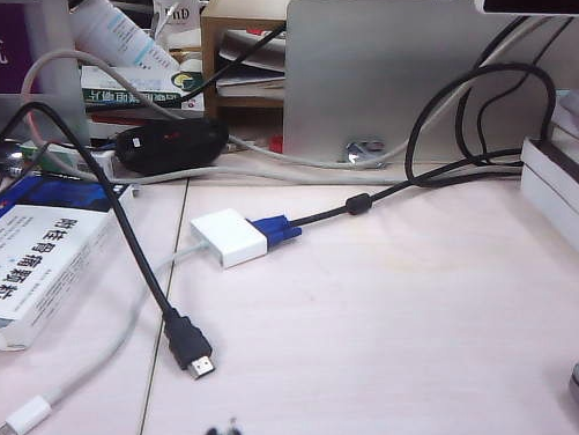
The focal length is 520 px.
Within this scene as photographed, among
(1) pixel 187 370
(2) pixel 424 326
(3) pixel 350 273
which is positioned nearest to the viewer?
(1) pixel 187 370

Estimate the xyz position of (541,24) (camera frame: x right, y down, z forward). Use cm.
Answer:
(22.1, -16.9, 47.7)

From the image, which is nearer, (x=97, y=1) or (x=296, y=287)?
(x=296, y=287)

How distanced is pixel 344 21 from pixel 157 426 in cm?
39.1

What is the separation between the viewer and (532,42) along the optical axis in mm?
487

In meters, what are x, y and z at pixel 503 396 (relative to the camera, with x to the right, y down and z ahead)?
(0.119, 0.100, 0.294)

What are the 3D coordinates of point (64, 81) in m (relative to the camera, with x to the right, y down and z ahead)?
(-0.214, -0.129, 0.501)

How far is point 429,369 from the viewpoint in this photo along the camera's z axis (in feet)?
1.015

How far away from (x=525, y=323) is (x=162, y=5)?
2.415ft

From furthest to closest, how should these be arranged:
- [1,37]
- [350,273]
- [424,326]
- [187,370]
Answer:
1. [1,37]
2. [350,273]
3. [424,326]
4. [187,370]

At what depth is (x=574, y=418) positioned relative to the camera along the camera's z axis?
282 millimetres

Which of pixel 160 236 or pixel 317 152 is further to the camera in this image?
pixel 317 152

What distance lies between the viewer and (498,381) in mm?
304

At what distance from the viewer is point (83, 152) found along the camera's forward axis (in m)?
0.392

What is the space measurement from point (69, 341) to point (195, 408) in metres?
0.097

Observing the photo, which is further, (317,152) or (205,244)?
(317,152)

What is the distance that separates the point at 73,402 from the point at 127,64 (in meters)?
0.418

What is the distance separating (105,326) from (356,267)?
184 millimetres

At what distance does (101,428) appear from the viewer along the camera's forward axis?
0.264 m

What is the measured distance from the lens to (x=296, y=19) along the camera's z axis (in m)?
0.500

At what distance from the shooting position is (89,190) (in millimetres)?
447

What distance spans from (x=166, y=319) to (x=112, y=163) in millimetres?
247

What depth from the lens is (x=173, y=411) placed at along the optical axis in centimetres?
27.5
